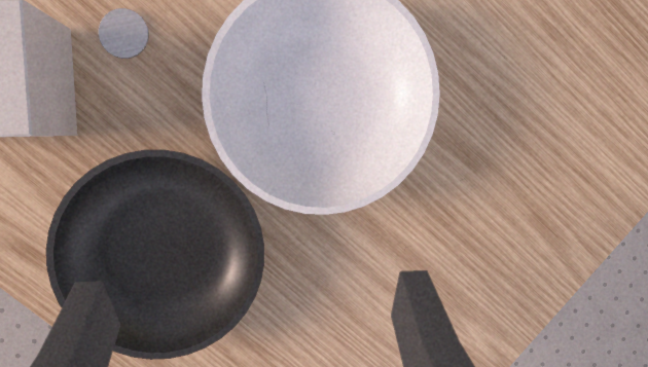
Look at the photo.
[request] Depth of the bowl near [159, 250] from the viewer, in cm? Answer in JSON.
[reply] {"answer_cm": 20.4}
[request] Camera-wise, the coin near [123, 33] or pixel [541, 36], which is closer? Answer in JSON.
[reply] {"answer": "coin near [123, 33]"}
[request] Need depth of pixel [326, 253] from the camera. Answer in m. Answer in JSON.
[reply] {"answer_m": 0.223}
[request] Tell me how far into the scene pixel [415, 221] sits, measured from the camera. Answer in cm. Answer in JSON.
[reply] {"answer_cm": 23.0}
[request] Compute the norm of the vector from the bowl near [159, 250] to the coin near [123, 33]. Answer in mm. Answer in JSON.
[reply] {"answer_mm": 98}
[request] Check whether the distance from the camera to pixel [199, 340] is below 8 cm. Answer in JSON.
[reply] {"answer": false}
